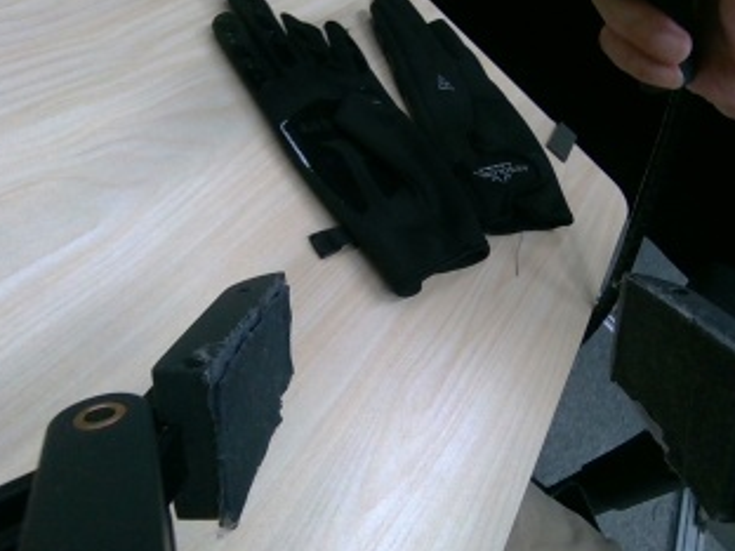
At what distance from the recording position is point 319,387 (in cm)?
22.9

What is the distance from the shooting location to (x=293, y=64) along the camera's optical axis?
0.959 feet

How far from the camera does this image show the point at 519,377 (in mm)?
281

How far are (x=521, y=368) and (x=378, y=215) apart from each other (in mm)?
119

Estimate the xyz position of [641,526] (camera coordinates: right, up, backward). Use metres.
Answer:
(0.605, -0.554, -1.075)

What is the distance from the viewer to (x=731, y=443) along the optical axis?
6.8cm

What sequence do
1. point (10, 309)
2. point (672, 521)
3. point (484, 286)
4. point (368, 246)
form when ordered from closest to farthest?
point (10, 309)
point (368, 246)
point (484, 286)
point (672, 521)

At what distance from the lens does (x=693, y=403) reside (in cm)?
7.6

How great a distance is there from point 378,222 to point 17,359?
16.1cm

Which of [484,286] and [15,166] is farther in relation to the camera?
[484,286]

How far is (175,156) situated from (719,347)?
0.784 ft

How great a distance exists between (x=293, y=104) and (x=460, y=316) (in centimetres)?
14.8

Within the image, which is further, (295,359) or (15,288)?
(295,359)

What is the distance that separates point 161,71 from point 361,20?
16.1 centimetres

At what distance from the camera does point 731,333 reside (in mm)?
72

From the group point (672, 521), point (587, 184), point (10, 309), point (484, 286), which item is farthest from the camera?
point (672, 521)

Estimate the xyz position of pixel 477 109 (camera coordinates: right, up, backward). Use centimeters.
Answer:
(7.9, 11.8, -35.9)

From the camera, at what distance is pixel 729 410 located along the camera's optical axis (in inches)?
2.68

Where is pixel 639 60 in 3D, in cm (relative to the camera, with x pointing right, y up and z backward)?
(11.8, 9.4, -21.2)

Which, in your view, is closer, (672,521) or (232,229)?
(232,229)

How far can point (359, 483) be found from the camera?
217 millimetres

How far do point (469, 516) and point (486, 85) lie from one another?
0.966 ft

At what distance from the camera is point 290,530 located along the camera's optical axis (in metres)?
0.198
